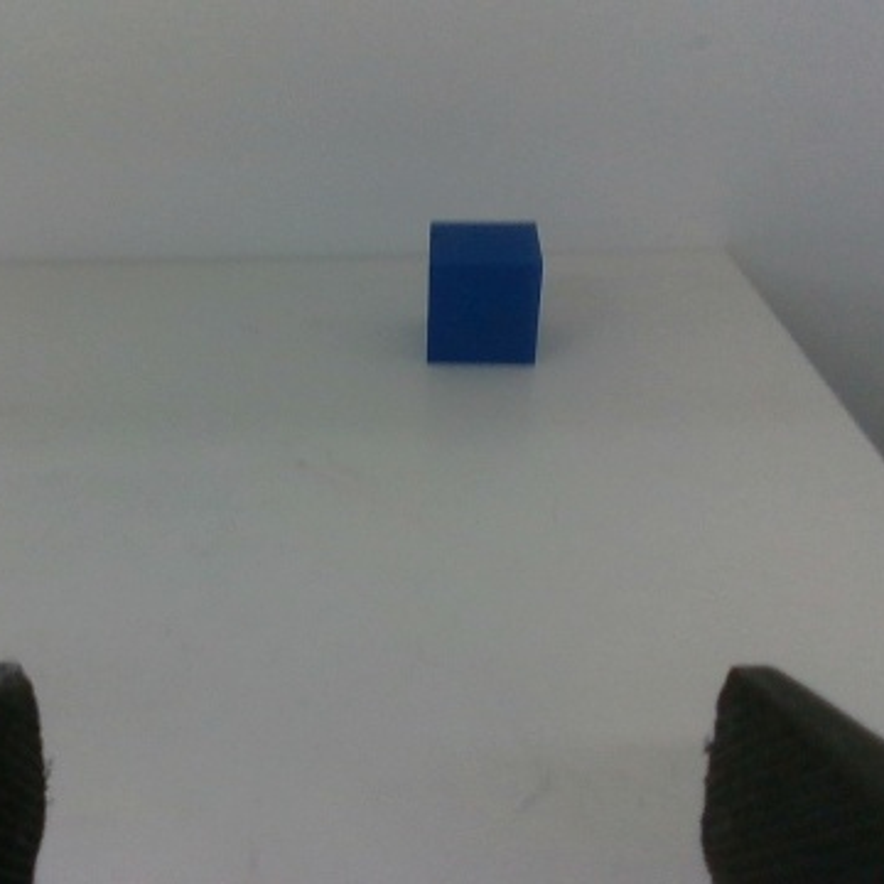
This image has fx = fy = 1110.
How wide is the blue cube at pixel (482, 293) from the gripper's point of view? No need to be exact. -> 5 centimetres
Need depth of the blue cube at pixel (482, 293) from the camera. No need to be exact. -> 50 centimetres
